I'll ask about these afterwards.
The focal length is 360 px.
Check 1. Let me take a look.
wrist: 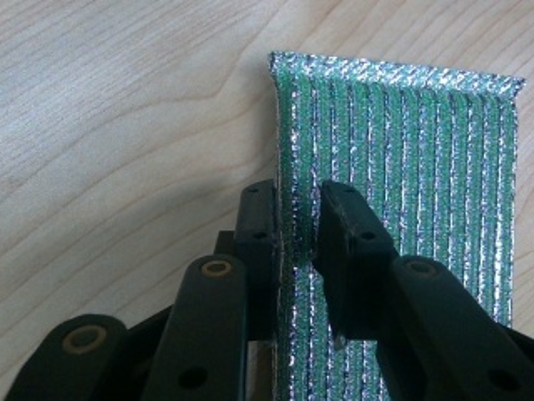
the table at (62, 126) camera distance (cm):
11.2
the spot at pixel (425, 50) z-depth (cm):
13.8
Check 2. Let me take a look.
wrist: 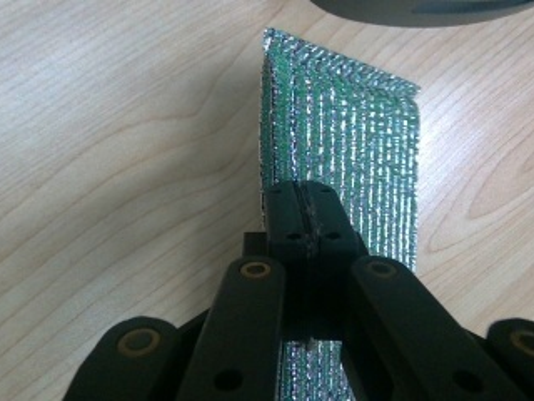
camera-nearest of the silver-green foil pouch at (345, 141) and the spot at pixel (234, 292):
spot at pixel (234, 292)
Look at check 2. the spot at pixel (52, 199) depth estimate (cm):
14.0
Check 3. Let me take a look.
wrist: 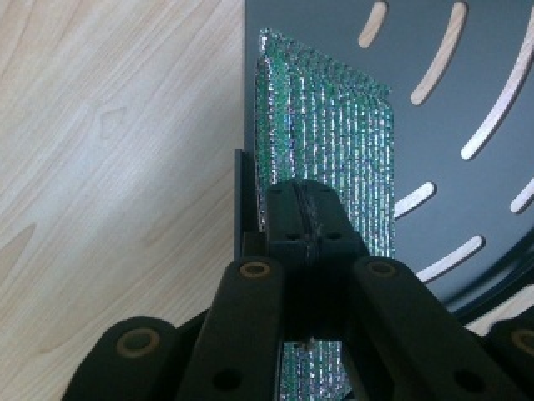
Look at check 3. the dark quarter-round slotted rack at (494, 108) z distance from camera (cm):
19.2
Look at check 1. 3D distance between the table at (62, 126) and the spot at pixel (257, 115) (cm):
6.2
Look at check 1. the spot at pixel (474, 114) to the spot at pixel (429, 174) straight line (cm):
2.6
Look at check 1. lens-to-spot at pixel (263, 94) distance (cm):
12.5
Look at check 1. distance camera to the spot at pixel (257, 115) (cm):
12.5
